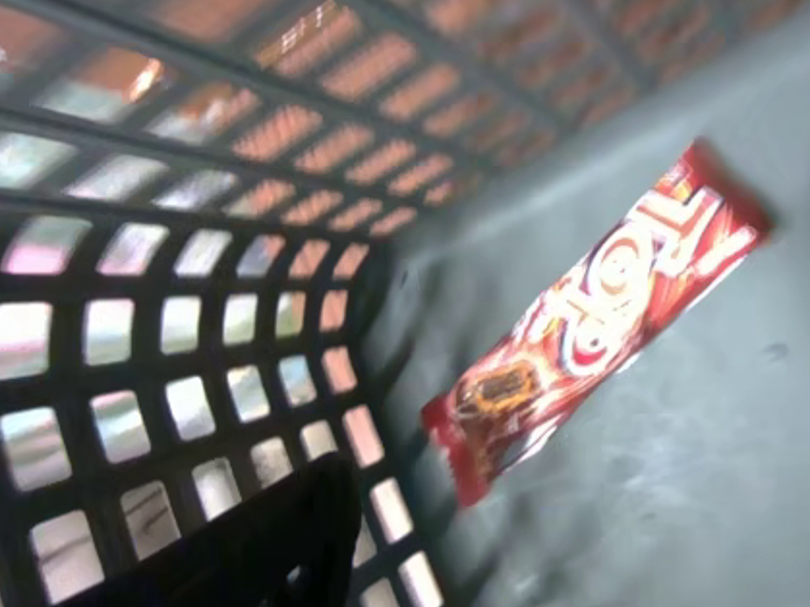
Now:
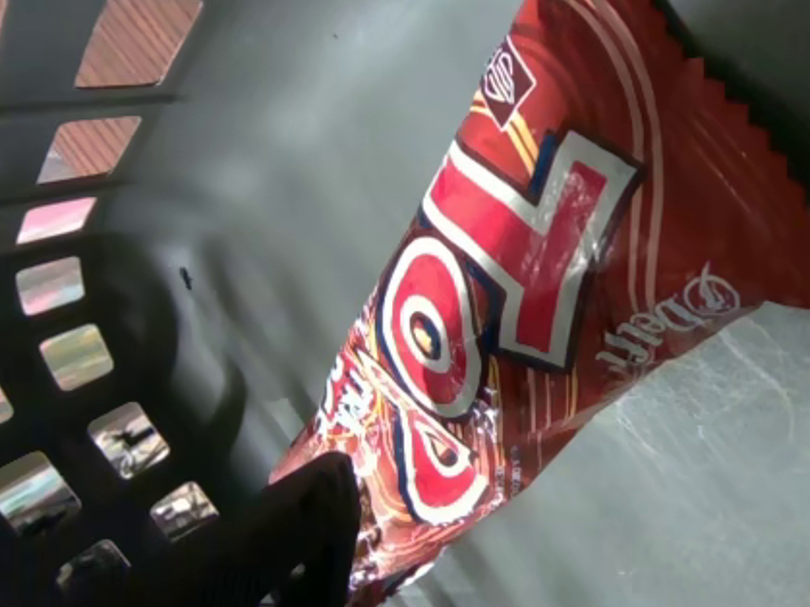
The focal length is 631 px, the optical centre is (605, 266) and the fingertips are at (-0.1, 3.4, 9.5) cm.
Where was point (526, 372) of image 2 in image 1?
[664, 277]
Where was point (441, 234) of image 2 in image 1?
[637, 222]
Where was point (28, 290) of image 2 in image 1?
[341, 261]
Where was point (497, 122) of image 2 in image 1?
[675, 183]
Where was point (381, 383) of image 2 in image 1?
[568, 304]
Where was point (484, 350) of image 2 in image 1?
[648, 268]
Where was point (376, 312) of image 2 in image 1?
[583, 266]
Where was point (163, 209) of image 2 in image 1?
[427, 238]
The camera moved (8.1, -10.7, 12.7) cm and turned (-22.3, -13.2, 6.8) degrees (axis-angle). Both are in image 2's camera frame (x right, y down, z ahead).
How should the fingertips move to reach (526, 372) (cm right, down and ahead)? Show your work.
Same point in image 1: (664, 277)
Lens distortion: small
Without the rotation = (664, 277) rotated by (22.3, 13.2, -6.8) degrees = (814, -5)
Disparity in y = -5 - 372 = -377 px
Pixels from centre = -5 - 266 = -271 px
Depth = (focal length * move down - pixels from centre * move ahead) / disparity = (631 * (-10.7) - (-271) * 12.7) / (-377) = (-6751.7 - (-3441.7)) / (-377) = -3310 / (-377) = 8.8 cm
Right of the camera = (x - centre x) * depth / focal length = (526 - 605) * 8.8 / 631 = -1.1 cm
Down from the camera = (y - centre y) * depth / focal length = (372 - 266) * 8.8 / 631 = 1.5 cm
Offset = (right, down, depth) - fingertips = (-1.1, 1.5, 8.8) - (-0.1, 3.4, 9.5) = (-1.0, -1.9, -0.7) cm
If I closed now, would that point be between the fingertips? no
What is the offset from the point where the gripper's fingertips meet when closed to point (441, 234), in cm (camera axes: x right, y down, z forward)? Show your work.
Same point in image 1: (637, 222)
Lens distortion: small
Without the rotation = (637, 222) rotated by (22.3, 13.2, -6.8) degrees = (779, -68)
Disparity in x = 779 - 441 = 338 px
Pixels from centre = 779 - 605 = 174 px
Depth = (focal length * move right - pixels from centre * move ahead) / disparity = (631 * 8.1 - 174 * 12.7) / 338 = (5111.1 - 2209.8) / 338 = 2901.3 / 338 = 8.6 cm
Right of the camera = (x - centre x) * depth / focal length = (441 - 605) * 8.6 / 631 = -2.2 cm
Down from the camera = (y - centre y) * depth / focal length = (234 - 266) * 8.6 / 631 = -0.4 cm
Offset = (right, down, depth) - fingertips = (-2.2, -0.4, 8.6) - (-0.1, 3.4, 9.5) = (-2.1, -3.8, -0.9) cm
If I closed now, would that point be between the fingertips? no
